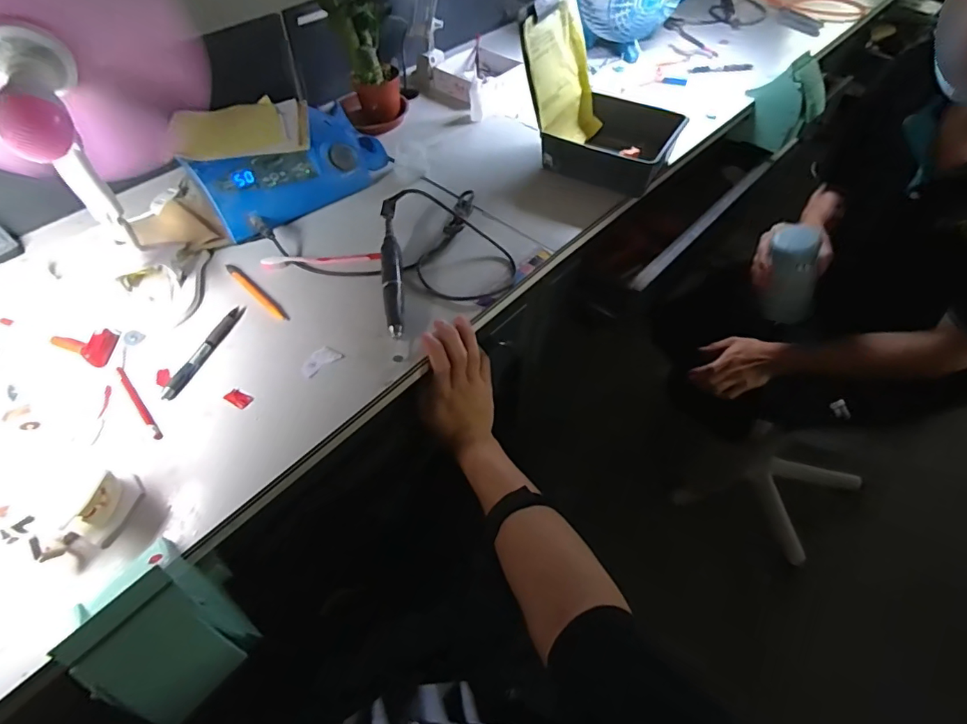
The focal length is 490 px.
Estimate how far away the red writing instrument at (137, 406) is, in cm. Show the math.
Edges: (117, 367), (160, 439)
Real size ≈ 8.7 cm
Size in pixels = √((160 - 117)² + (439 - 367)²) = 84 px
Distance from the camera = focal length · real size / size in pixels = 490 · 8.7 / 84 = 50.8 cm
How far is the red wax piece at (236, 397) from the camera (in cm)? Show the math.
Edges: (228, 392), (249, 405)
Real size ≈ 2.6 cm
Size in pixels = √((249 - 228)² + (405 - 392)²) = 25 px
Distance from the camera = focal length · real size / size in pixels = 490 · 2.6 / 25 = 51.0 cm
